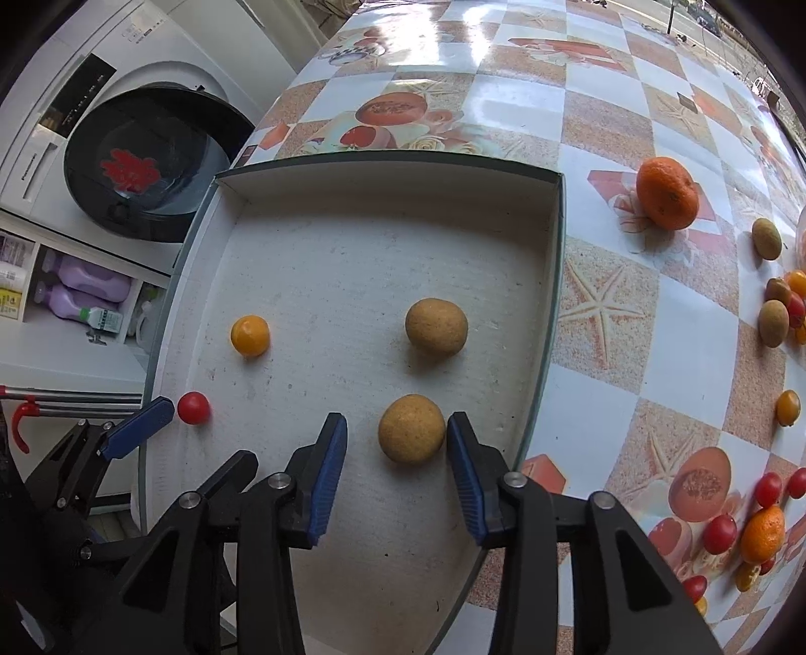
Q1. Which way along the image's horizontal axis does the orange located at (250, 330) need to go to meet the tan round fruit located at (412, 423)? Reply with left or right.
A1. right

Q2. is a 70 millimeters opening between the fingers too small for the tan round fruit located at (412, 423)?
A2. nope

